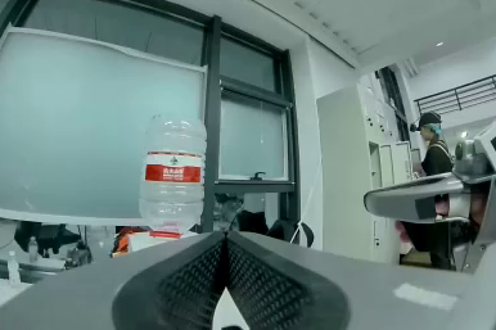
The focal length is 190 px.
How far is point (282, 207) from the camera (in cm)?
175.3
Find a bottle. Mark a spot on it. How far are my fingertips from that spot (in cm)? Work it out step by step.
Where the fingertips would meet: at (236, 232), depth: about 11.0 cm
Bottle: at (175, 156), depth: about 62.8 cm
Ahead = object depth - fingertip depth = 62.8 - 11.0 = 51.8 cm
Right of the fingertips: about -16.4 cm
Down from the fingertips: about -1.3 cm
Straight-line distance = sqrt(ahead^2 + right^2 + down^2) = sqrt(51.8^2 + (-16.4)^2 + (-1.3)^2) = 54.3 cm
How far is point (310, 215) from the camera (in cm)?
141.8
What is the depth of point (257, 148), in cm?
163.3
